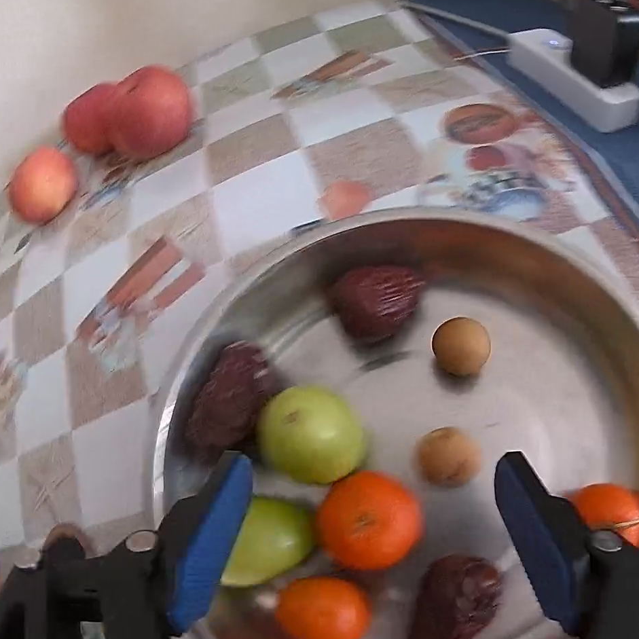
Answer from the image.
Q1. If you slide a card upward over the picture from the bottom, which of the white power strip near (540, 53) or the small round brown fruit near (460, 341) disappears later?
A1. the white power strip

Q2. With y measured downward from the top of the image, whose center has the lower y number, the small round brown fruit near (460, 341) or the white power strip near (540, 53)?
A2. the white power strip

Q3. Is the small round brown fruit near (460, 341) lost if only the right half of the frame is kept?
A3. no

Q4. Pulling the steel bowl near (577, 390) to centre it in the picture: is the trailing edge its right or left side?
A4. right

